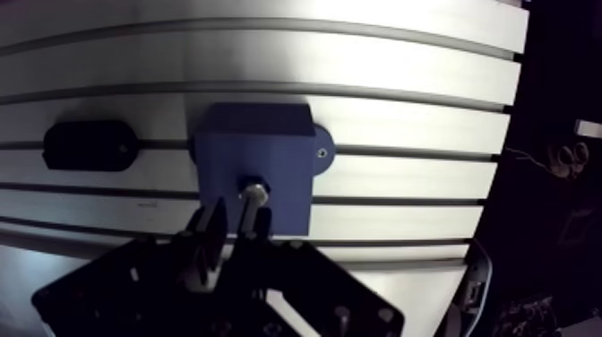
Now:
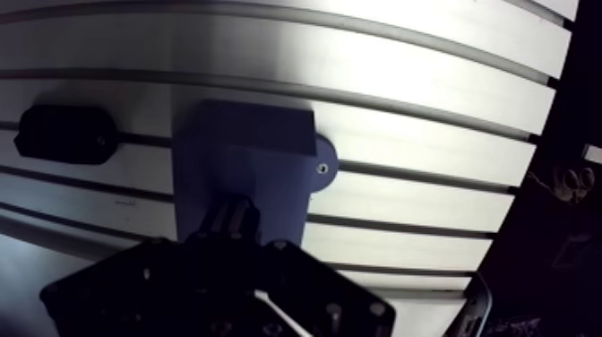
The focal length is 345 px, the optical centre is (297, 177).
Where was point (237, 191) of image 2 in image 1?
[253, 173]
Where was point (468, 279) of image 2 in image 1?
[467, 246]
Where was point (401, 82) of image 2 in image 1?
[381, 71]
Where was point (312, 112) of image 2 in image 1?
[308, 105]
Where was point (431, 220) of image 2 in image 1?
[423, 192]
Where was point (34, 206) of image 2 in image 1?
[59, 219]
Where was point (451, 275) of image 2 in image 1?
[450, 243]
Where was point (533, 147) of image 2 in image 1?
[507, 117]
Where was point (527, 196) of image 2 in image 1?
[525, 177]
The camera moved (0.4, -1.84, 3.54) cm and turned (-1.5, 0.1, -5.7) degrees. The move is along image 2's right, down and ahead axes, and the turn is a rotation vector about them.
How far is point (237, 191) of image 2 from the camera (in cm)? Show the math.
Same point in image 1: (253, 173)
Lens distortion: small
With the camera's turn undone = (253, 173) rotated by (1.5, -0.1, 5.7) degrees = (253, 160)
Disparity in y = 160 - 191 = -31 px
Pixels from centre = 160 - 177 = -17 px
Depth = (focal length · move down - pixels from centre · move ahead) / disparity = (345 · (-1.84) - (-17) · 3.54) / (-31) = (-634.8 - (-60.18)) / (-31) = -574.62 / (-31) = 18.5 cm
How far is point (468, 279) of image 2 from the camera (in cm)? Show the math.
Same point in image 1: (467, 246)
Lens distortion: too large to triangulate
Depth ≈ 30.9 cm
